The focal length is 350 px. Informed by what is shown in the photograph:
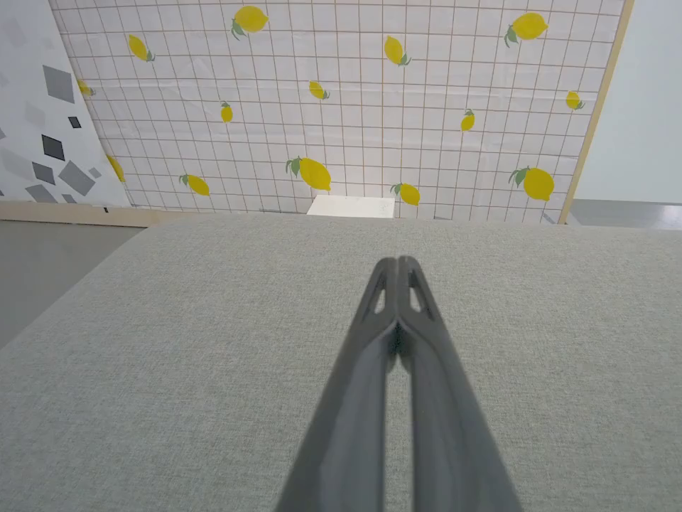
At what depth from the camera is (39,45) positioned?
86.6 cm

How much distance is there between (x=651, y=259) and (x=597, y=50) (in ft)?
1.95

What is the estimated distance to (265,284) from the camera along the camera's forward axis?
34.4cm

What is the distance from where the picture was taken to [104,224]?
3.920 ft

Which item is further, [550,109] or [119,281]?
[550,109]

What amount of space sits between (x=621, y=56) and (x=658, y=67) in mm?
110

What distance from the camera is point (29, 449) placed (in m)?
0.23

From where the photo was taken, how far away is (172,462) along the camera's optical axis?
0.711 feet

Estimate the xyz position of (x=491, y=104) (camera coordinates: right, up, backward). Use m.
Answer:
(0.347, 0.352, -0.762)

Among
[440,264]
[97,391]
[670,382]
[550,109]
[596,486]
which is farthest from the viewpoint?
[550,109]

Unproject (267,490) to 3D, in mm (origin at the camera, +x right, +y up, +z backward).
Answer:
(-40, -127, -197)

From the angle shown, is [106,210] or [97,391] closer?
[97,391]

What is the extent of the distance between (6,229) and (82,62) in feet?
2.34

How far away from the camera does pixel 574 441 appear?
0.635 feet

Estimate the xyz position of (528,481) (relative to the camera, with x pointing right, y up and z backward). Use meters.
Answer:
(0.102, -0.124, -0.182)

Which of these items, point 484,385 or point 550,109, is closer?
point 484,385

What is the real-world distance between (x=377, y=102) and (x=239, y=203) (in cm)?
49.5

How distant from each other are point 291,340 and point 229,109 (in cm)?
78.0

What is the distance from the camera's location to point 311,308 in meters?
0.31

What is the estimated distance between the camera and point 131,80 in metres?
0.88

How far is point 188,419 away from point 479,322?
8.59 inches

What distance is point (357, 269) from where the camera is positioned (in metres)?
0.35

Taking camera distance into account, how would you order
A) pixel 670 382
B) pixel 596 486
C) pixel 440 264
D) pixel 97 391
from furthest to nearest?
pixel 440 264 > pixel 97 391 > pixel 670 382 > pixel 596 486
